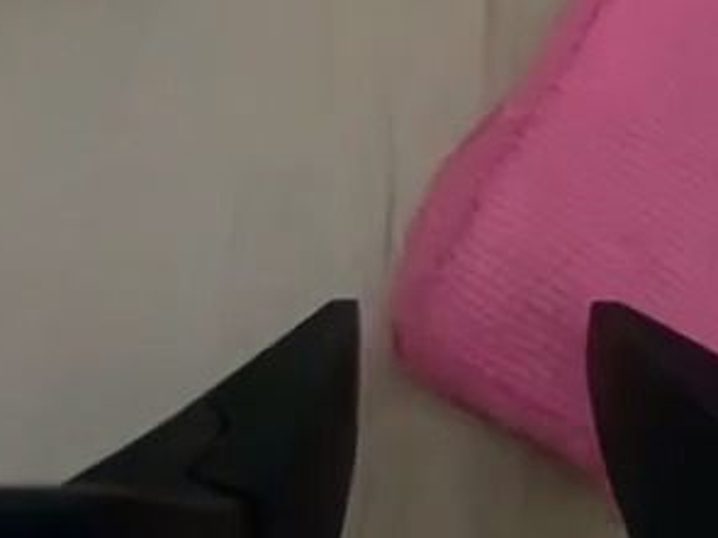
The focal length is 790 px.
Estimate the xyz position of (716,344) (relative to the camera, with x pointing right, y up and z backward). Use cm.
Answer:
(5.5, -1.2, -11.9)

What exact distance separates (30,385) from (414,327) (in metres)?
0.05

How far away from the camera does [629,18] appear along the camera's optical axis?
13.1 cm

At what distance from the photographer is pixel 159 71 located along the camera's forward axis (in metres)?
0.13

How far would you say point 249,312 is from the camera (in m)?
0.12

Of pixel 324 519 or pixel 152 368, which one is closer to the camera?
pixel 324 519

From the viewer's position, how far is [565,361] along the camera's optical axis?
116mm

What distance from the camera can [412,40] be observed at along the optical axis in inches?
5.10

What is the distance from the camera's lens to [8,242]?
0.387 ft

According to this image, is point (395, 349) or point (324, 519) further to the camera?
point (395, 349)

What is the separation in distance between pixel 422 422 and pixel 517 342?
0.059 ft

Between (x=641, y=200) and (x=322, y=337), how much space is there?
0.06 m

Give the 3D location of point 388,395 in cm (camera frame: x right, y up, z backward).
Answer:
(0.4, -1.8, -11.5)

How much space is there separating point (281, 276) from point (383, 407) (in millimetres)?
24

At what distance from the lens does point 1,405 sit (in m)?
0.11

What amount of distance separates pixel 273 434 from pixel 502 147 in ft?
0.23

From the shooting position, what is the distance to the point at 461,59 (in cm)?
12.9

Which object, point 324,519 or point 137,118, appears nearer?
point 324,519

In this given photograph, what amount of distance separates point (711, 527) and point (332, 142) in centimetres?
7.7

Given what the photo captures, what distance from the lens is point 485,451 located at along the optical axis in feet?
0.37

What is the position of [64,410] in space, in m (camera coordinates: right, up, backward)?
(-0.040, -0.019, -0.113)
